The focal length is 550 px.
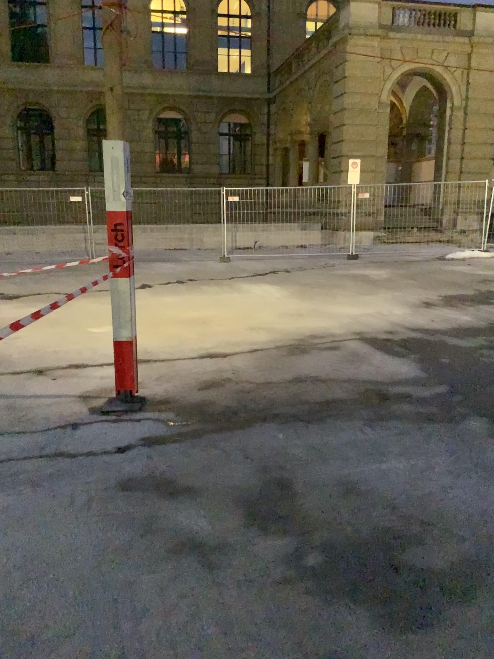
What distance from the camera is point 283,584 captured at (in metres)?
2.25

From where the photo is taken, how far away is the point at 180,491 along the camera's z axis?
3012 millimetres

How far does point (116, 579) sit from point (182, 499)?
2.18 feet

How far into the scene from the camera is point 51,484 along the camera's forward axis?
3.12 meters

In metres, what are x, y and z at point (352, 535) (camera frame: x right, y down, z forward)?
(0.50, 1.00, 2.57)

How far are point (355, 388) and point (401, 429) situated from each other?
2.88 ft

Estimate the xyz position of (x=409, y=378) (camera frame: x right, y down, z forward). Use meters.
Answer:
(1.42, 0.49, 4.77)

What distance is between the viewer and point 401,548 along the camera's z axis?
2459mm

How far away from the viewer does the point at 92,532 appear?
2.65m

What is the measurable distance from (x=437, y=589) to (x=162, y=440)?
2.02 metres

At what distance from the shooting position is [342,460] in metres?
3.31

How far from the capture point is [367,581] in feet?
7.40

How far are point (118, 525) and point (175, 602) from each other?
65 cm

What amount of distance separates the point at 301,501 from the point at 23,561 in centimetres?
136

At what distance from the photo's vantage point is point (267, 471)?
3.22 m

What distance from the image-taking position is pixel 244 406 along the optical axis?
4266 mm

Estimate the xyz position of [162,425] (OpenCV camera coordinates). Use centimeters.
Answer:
(-60, 74, 394)
